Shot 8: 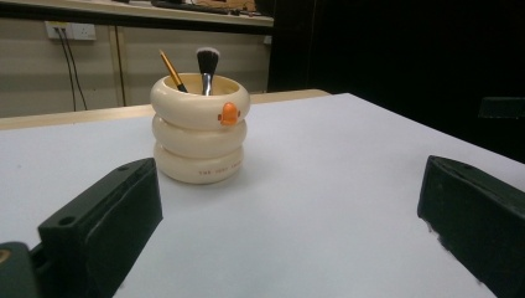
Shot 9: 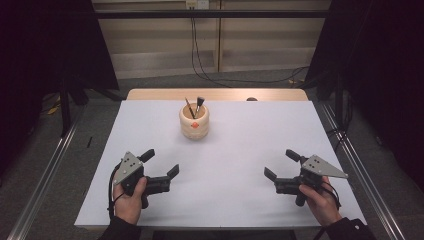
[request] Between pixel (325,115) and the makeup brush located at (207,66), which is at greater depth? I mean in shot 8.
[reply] pixel (325,115)
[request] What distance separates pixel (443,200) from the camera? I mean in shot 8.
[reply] 7.9 cm
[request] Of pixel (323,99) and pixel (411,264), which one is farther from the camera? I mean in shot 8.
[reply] pixel (323,99)
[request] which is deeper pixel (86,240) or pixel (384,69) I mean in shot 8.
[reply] pixel (384,69)
